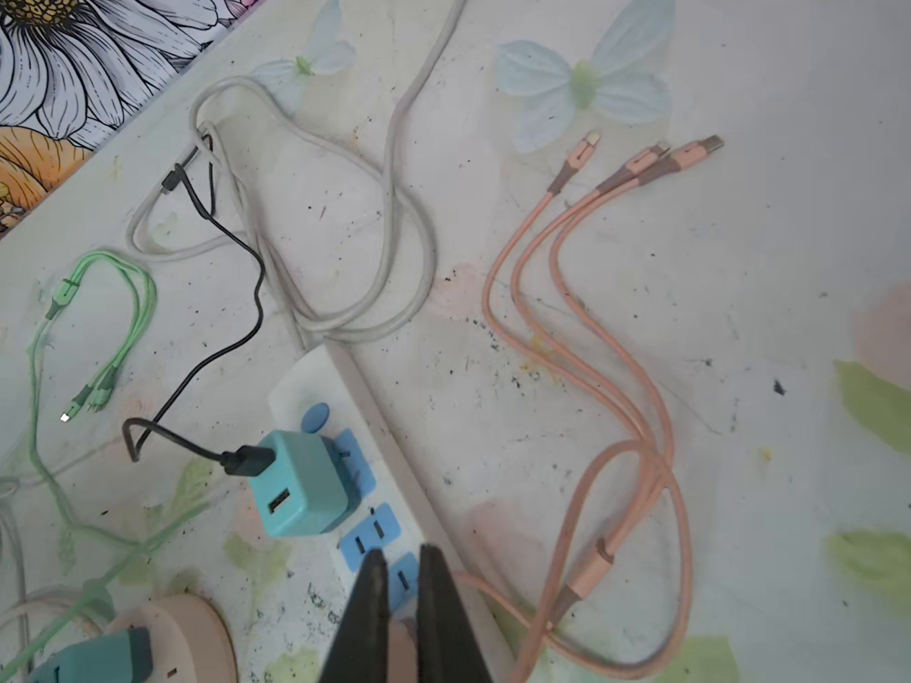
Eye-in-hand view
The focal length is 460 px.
<question>Q: lateral offset of the teal charger at (305, 495) from the end effector's fingertips. Use m.</question>
<answer>0.039 m left</answer>
<question>For alignment with the power strip, would you move the gripper left or right?</question>
<answer>Left</answer>
<question>How far ahead, along the approach direction, is the teal charger at (305, 495) from the gripper fingers? Use m.</question>
<answer>0.085 m</answer>
<question>Give the depth of the power strip relative to the camera. Use m.</question>
<answer>0.265 m</answer>
